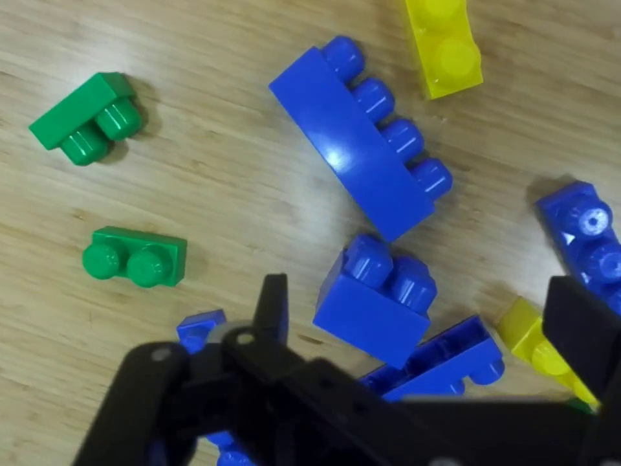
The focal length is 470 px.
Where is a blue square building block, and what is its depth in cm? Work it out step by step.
Location: (378, 290)
Edges: (354, 345), (401, 256)
Size in pixels = √((401 − 354)² + (345 − 256)²) = 101 px
Actual size ≈ 6.6 cm
Depth = focal length × actual size ÷ size in pixels = 470 × 6.6 ÷ 101 = 30.7 cm
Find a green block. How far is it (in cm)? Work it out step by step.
Location: (94, 118)
Edges: (59, 147), (132, 90)
Size in pixels = √((132 − 59)² + (147 − 90)²) = 93 px
Actual size ≈ 6.1 cm
Depth = focal length × actual size ÷ size in pixels = 470 × 6.1 ÷ 93 = 30.8 cm
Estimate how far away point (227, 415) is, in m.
0.115
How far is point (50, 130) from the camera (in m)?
0.309
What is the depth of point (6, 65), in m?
0.330
